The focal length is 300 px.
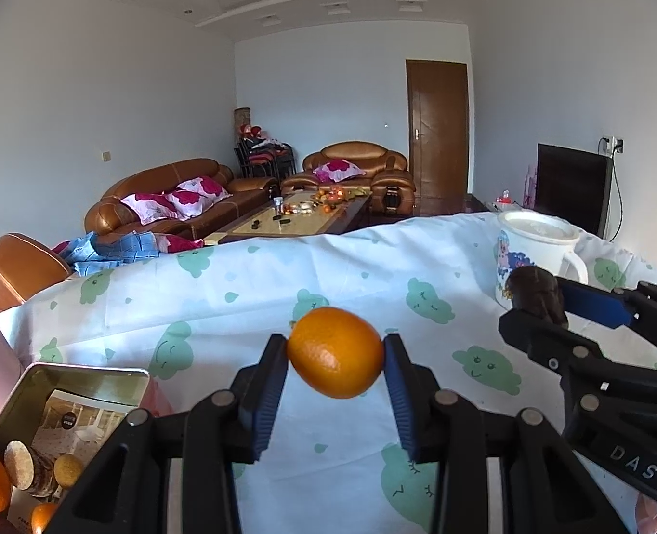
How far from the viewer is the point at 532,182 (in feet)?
5.529

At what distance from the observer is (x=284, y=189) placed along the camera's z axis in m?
3.354

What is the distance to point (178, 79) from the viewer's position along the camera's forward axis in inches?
106.20

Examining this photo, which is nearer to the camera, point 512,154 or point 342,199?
point 342,199

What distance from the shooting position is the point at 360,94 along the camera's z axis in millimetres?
3629

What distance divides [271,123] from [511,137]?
3.298m

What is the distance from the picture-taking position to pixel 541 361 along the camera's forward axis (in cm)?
9.6

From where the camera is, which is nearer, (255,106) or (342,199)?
(342,199)

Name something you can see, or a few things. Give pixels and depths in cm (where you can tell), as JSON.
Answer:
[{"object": "orange", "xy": [336, 353], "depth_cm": 10.3}, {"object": "dark fruit", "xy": [536, 289], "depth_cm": 11.5}, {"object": "tin", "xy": [45, 384]}, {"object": "cloth", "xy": [247, 285], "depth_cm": 29.6}]

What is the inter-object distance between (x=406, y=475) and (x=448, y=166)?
14.295 ft

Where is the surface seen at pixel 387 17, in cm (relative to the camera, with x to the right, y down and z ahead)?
(80.3, -353.1, 299.3)

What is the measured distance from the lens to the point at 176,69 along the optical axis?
102.58 inches

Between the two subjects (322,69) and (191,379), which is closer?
(191,379)

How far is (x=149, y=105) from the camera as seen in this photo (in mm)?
2388

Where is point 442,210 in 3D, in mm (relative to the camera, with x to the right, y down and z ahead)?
(1428, -713, 3462)

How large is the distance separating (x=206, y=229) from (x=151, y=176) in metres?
0.955

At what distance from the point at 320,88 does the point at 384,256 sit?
422.8 centimetres

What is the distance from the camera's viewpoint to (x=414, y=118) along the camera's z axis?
365.3 centimetres
